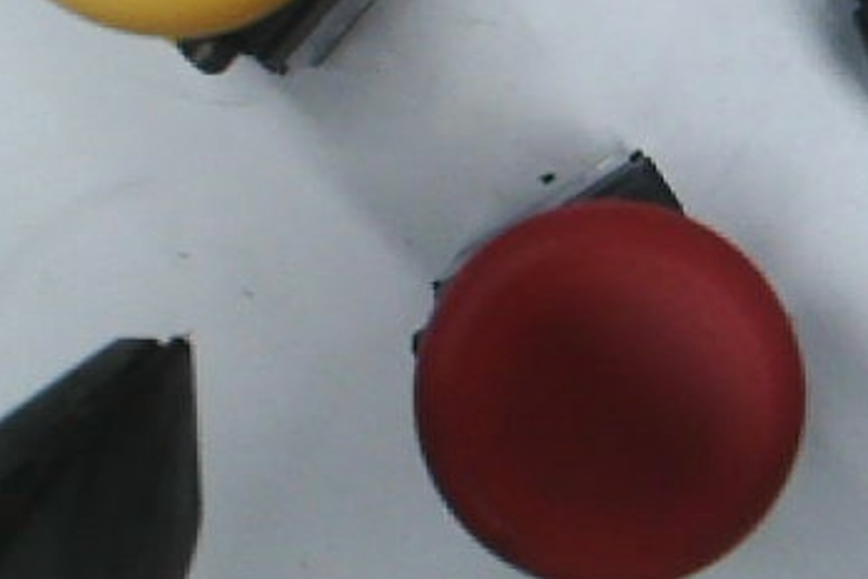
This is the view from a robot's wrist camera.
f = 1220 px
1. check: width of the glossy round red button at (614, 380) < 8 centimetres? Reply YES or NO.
YES
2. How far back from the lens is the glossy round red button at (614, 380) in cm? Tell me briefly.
Maybe 12 centimetres.
